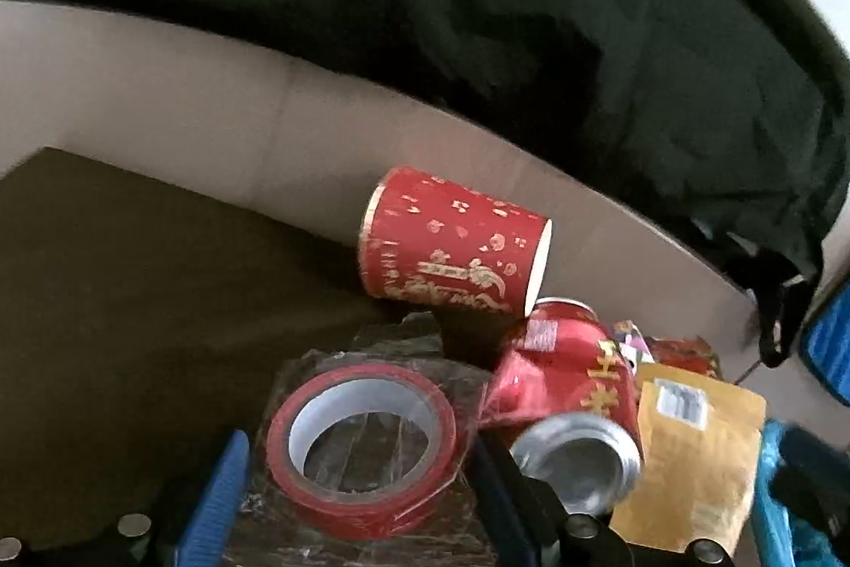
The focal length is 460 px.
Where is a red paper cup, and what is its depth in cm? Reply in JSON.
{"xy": [453, 265], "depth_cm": 20.8}
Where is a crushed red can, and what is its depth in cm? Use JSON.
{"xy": [568, 366], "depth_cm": 20.5}
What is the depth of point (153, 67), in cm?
22.4
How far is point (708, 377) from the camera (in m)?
0.21
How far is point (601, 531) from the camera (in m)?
0.07
